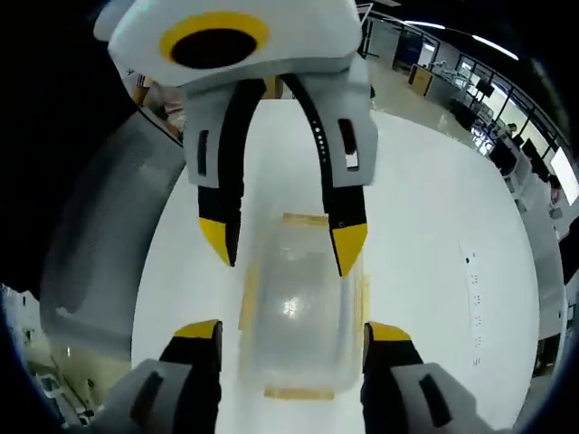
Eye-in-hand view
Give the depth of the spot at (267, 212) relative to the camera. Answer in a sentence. Seen from the camera, the spot at (267, 212) lies at a depth of 28.9 centimetres.
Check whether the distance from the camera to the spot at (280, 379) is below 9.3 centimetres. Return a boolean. false
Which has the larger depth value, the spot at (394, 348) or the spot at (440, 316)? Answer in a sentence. Of the spot at (394, 348) and the spot at (440, 316), the more distant from the viewpoint is the spot at (440, 316).
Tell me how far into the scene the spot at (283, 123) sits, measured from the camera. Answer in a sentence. From the viewpoint of this photo, the spot at (283, 123) is 41.1 centimetres away.
